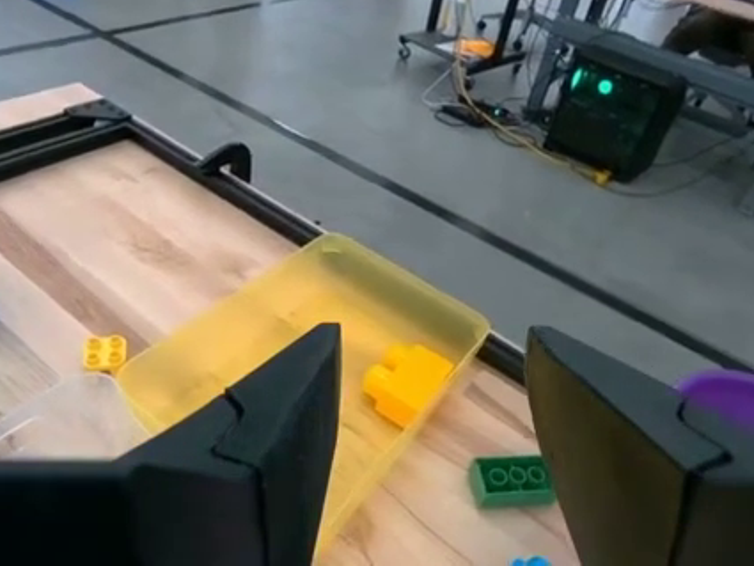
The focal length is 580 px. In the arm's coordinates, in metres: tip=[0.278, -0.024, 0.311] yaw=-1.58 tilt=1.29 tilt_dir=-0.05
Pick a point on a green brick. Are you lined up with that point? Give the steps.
Green brick: pixel (511, 478)
Going straight down, the gripper lands: below the image
Gap right in the image ≈ 0.131 m
Gap up in the image ≈ 0.170 m
Image right, in the arm's axes = (cos(yaw), sin(yaw)) = (cos(-1.58), sin(-1.58)) = (-0.009, -1.000)
Image up, in the arm's axes = (-sin(yaw), cos(yaw)) = (1.000, -0.009)
Move = gap right * image right + gap up * image up = 0.131 * (-0.009, -1.000) + 0.170 * (1.000, -0.009) = (0.169, -0.133) m
Goal = tip + move = (0.278, -0.024) + (0.169, -0.133) = (0.447, -0.157) m
Distance to move = sqrt(0.169^2 + (-0.133)^2) = 0.215 m
Lined up (within 0.02 m)? 0.215 >= 0.02, so no
